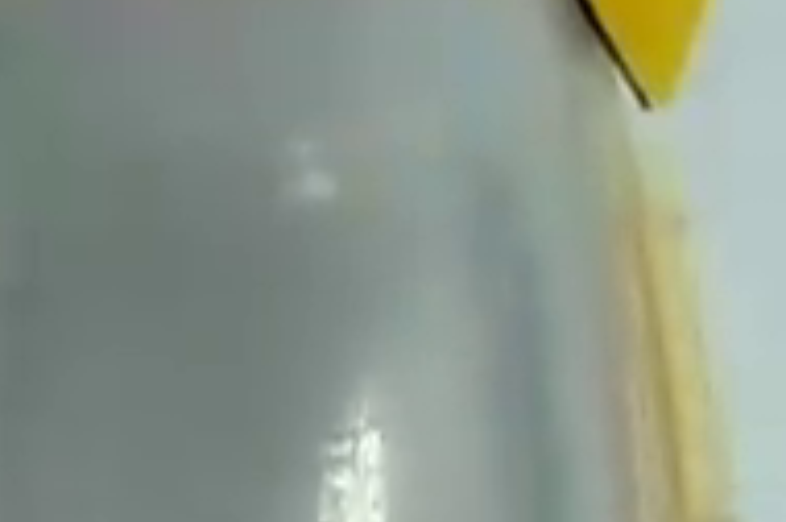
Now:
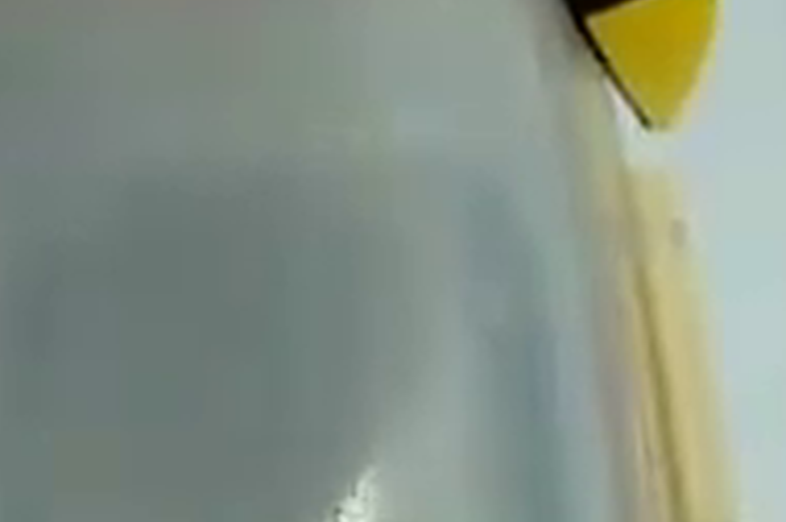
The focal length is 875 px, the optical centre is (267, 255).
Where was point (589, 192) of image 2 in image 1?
moved
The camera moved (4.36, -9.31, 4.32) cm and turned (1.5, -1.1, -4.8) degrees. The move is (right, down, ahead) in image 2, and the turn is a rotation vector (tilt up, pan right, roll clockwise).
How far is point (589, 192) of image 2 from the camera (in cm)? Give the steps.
Same point in image 1: it moved, so can't triangulate
Depth: about 11.0 cm
